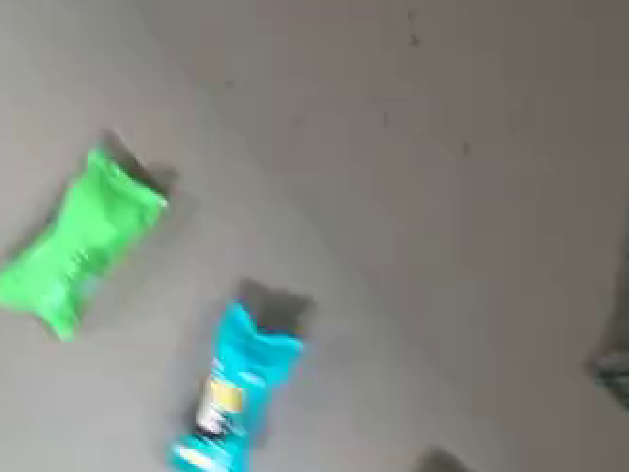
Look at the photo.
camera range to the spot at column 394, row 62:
471 mm
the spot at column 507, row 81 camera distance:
472 mm
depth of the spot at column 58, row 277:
482 mm
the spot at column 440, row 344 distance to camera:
509 mm
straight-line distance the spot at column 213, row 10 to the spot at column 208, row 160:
93 mm
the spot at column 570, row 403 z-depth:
515 mm
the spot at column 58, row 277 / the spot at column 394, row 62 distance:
256 mm
